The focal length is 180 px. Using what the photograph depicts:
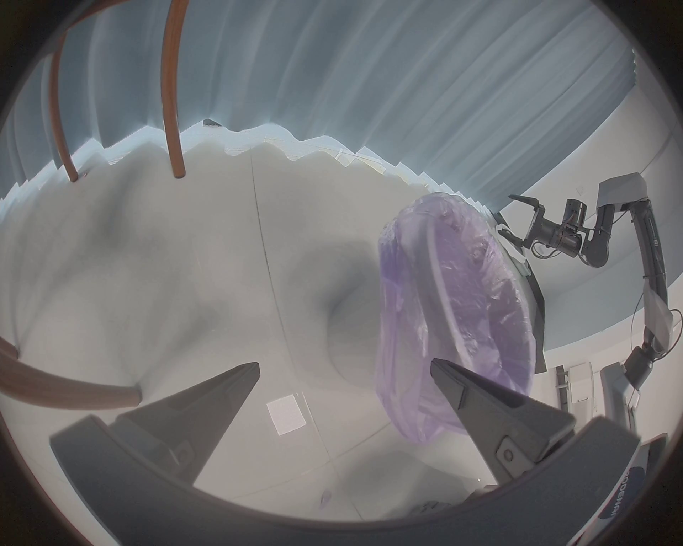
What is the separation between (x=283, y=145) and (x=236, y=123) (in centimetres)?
16.8

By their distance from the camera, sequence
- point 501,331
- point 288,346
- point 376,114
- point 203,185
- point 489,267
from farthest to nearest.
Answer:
point 376,114, point 203,185, point 288,346, point 489,267, point 501,331

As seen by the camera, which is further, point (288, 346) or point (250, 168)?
point (250, 168)

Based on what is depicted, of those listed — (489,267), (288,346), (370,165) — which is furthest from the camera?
(370,165)

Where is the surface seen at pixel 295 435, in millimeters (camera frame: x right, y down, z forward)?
(-68, 239, 214)

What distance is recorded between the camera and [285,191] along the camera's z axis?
1.352 feet

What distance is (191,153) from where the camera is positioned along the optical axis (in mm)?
331

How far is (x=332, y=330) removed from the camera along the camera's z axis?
320 millimetres

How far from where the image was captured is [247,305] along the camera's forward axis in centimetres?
27.1

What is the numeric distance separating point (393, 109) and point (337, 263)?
0.641 metres

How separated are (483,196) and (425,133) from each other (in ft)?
3.205

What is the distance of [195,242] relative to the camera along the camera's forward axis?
0.268m

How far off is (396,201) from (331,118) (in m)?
0.375

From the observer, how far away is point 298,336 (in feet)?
0.943

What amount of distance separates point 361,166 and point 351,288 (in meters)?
0.521

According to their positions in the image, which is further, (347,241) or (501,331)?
(347,241)

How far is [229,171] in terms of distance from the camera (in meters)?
0.362

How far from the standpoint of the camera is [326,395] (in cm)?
26.3

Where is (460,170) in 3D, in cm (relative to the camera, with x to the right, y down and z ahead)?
(70.2, -61.8, 88.6)

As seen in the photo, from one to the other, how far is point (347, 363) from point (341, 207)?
378mm

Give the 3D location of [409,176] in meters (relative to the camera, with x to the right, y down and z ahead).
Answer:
(0.347, -0.498, 0.842)

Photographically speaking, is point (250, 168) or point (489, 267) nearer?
point (489, 267)

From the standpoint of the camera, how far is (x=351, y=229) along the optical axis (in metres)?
0.453
